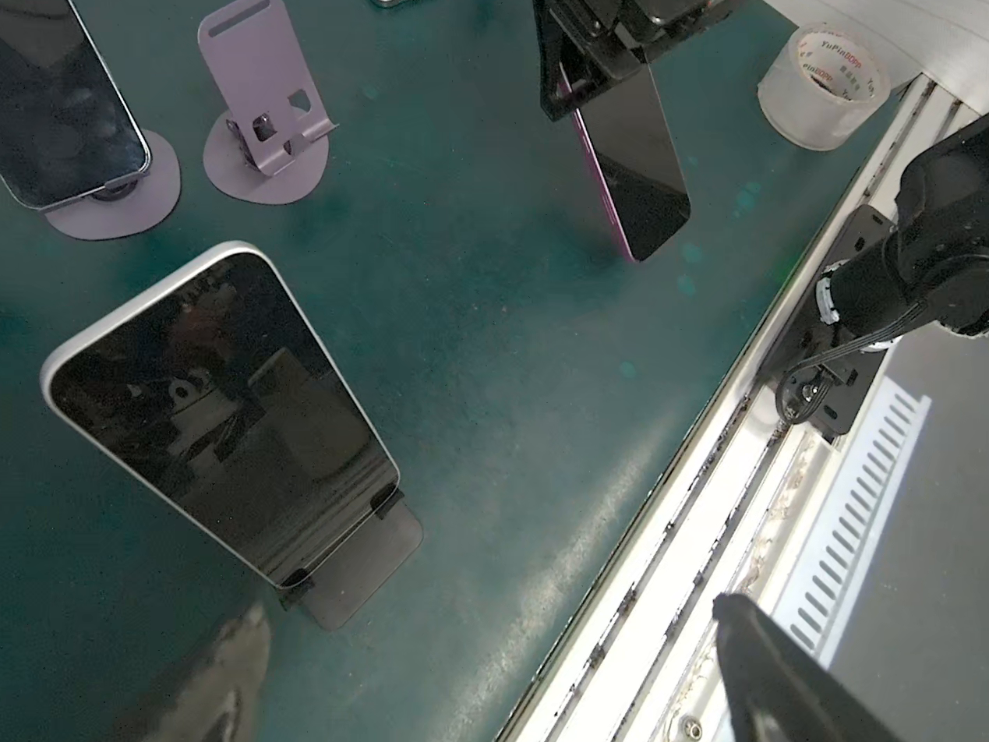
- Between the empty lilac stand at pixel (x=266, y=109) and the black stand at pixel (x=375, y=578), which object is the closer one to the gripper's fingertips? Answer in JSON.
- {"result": "black stand"}
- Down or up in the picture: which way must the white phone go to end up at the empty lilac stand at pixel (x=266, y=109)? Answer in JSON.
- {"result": "up"}
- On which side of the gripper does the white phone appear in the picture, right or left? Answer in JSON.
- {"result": "left"}
